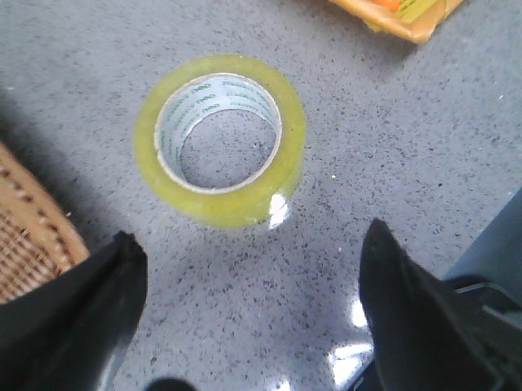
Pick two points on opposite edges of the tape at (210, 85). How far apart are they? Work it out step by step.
True size ≈ 10.8 cm
Edges: (134, 140), (304, 140)
Size in pixels = 304 - 134 = 170 px
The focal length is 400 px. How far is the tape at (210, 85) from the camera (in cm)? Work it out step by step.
Distance from the camera = focal length · true size / size in pixels = 400 · 10.8 / 170 = 25.4 cm
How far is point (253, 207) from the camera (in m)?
0.239
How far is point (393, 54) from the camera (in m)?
0.307
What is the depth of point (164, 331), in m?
0.266
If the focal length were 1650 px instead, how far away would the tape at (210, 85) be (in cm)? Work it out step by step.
Distance from the camera = focal length · true size / size in pixels = 1650 · 10.8 / 170 = 104.8 cm
